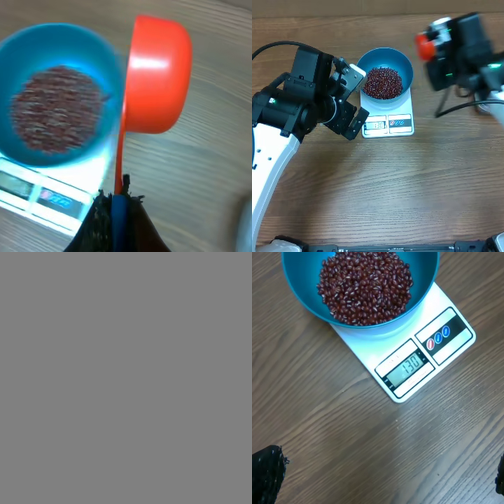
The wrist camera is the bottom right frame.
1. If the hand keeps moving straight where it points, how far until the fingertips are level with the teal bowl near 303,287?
21.1 centimeters
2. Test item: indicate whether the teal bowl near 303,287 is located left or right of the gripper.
left
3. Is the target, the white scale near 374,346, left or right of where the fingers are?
left
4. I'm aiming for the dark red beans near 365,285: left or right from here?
left
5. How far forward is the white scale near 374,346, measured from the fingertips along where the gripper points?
22.6 centimeters
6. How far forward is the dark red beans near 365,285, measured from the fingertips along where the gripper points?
23.1 centimeters
